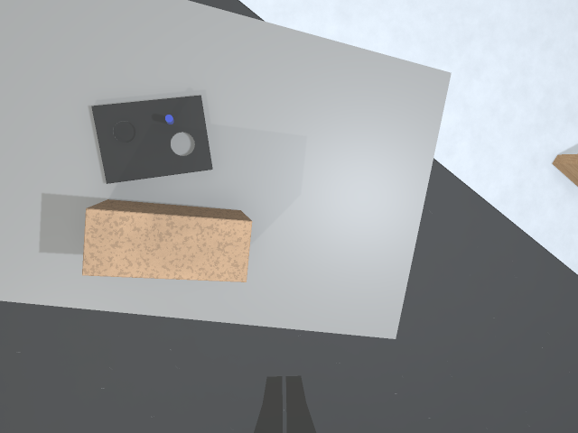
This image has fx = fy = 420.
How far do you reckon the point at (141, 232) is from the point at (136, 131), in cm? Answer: 13.4 centimeters
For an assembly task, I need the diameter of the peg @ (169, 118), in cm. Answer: 0.8 centimeters
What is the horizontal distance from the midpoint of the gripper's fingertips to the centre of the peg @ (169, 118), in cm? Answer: 10.9 centimeters
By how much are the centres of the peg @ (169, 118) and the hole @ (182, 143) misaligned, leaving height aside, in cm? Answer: 2.7 centimeters
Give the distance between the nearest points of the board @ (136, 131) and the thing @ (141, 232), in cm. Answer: 1.7 centimeters
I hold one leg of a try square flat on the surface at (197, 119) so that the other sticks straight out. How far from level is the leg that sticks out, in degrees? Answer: 90 deg
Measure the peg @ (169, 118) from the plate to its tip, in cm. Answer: 2.7 centimeters
